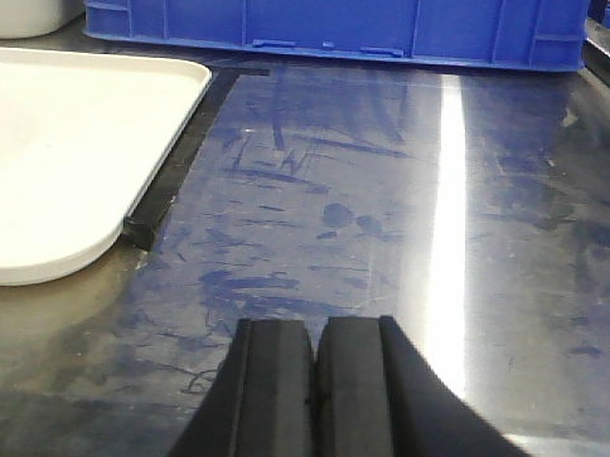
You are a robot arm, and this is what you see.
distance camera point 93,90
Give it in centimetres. 41.9 centimetres
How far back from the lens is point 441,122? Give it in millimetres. 403 millimetres
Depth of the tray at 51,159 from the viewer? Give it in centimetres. 32.7 centimetres
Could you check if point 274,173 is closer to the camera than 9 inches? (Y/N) N
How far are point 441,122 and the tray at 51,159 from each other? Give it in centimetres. 23.6 centimetres
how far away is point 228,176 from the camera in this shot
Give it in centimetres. 32.6 centimetres
